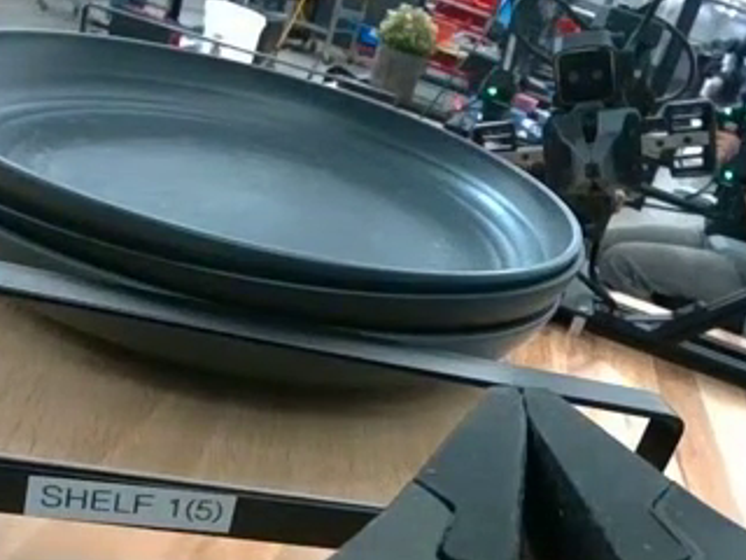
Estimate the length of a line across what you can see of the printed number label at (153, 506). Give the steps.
Actual size ≈ 3.7 cm
Endpoints: (25, 495), (232, 514)
Apparent size = sqrt((232 - 25)^2 + (514 - 495)^2) = 208 px
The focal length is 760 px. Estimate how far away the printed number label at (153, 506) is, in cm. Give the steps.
Depth = focal length * actual size / apparent size = 760 * 3.7 / 208 = 13.5 cm
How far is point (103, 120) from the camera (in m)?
0.262
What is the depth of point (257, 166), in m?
0.288
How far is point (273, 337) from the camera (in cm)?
15.7
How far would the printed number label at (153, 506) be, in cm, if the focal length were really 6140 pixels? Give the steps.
Depth = focal length * actual size / apparent size = 6140 * 3.7 / 208 = 109.2 cm
